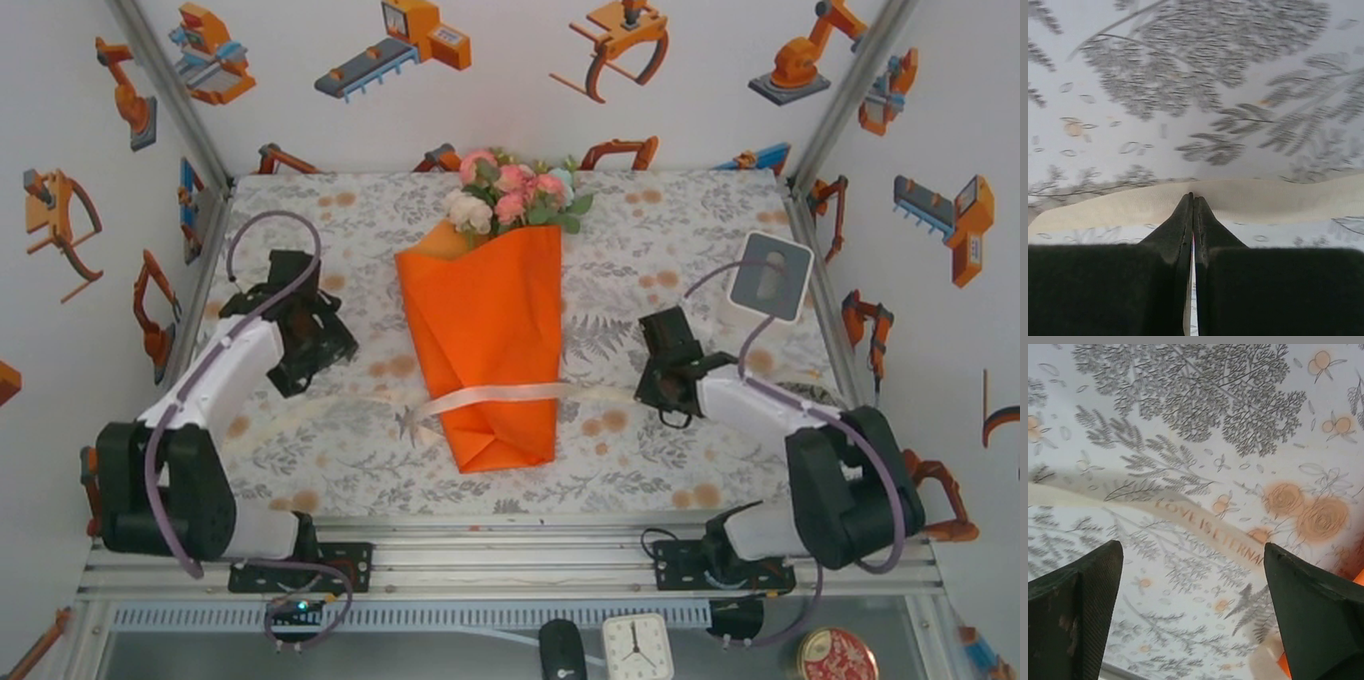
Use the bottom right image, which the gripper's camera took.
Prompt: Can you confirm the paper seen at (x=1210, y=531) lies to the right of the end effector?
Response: yes

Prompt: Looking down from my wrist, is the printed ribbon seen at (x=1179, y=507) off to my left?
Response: yes

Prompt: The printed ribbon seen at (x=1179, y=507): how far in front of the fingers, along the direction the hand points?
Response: 6.1 cm more.

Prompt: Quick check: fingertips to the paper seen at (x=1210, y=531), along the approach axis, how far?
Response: Estimated 5.3 cm.

